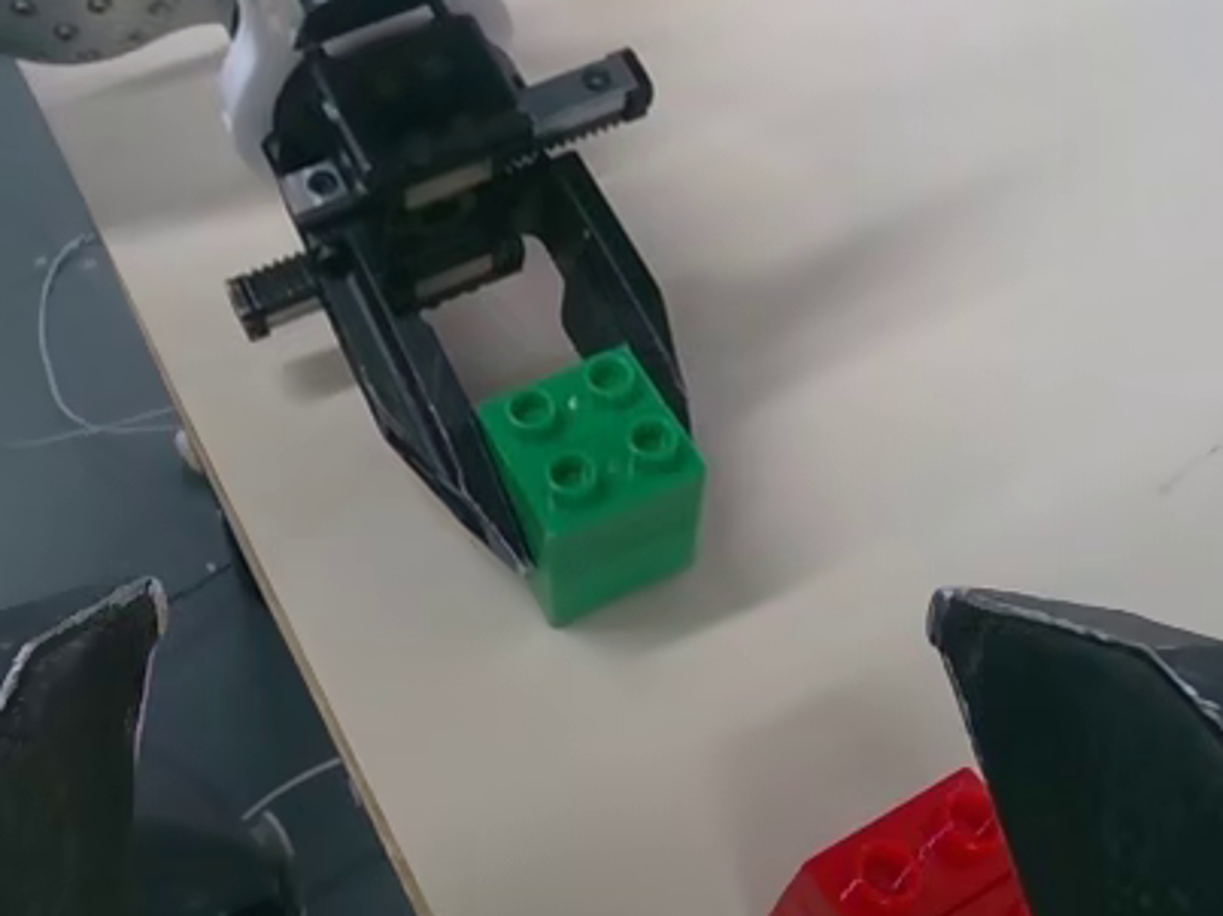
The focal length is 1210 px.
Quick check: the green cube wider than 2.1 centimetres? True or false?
True.
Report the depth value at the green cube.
21.0 centimetres.
